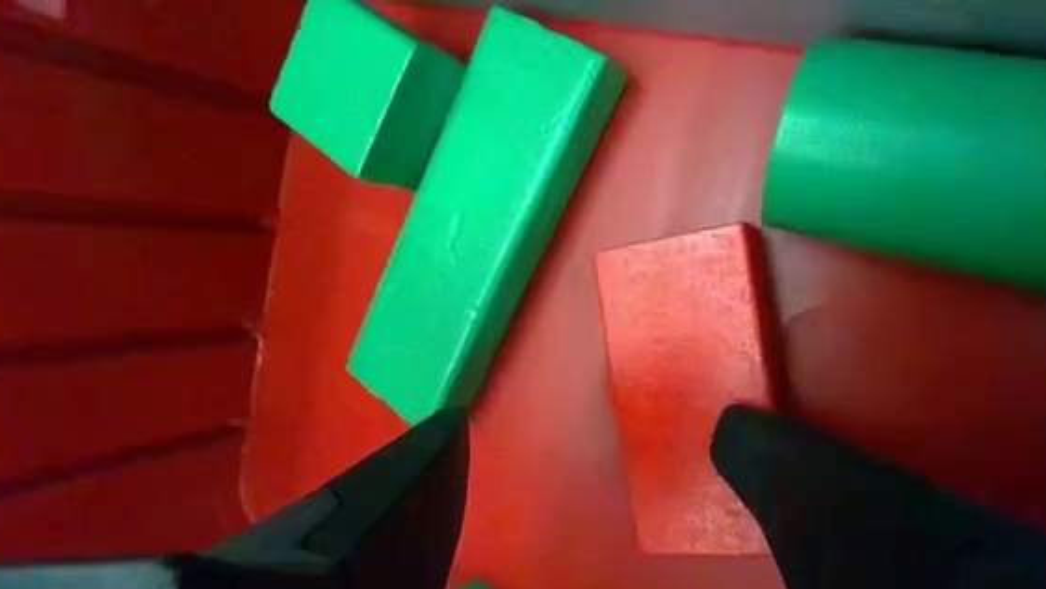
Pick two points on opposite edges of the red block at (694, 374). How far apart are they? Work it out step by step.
Physical span ~ 6.1 cm
Edge pixels: (677, 237), (717, 554)
Span in pixels = sqrt((717 - 677)**2 + (554 - 237)**2) = 320 px
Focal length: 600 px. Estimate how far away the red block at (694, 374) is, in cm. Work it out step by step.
Depth = focal length * physical span / span in pixels = 600 * 6.1 / 320 = 11.4 cm
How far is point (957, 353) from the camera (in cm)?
10.9
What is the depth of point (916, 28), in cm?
9.4
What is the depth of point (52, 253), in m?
0.14
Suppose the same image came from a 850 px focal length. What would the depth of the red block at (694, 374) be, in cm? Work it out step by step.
Depth = focal length * physical span / span in pixels = 850 * 6.1 / 320 = 16.2 cm
